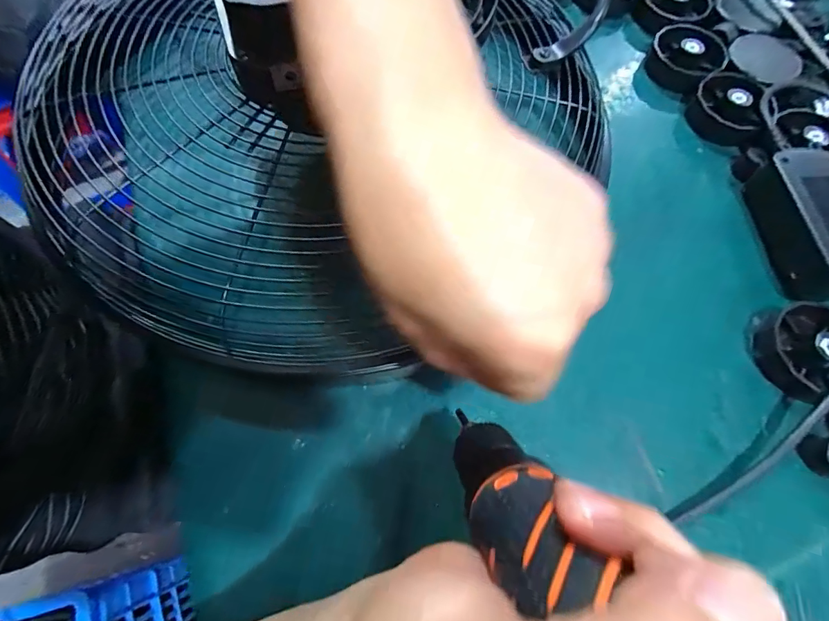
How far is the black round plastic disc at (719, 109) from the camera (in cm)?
37.1
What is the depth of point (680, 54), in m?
0.381
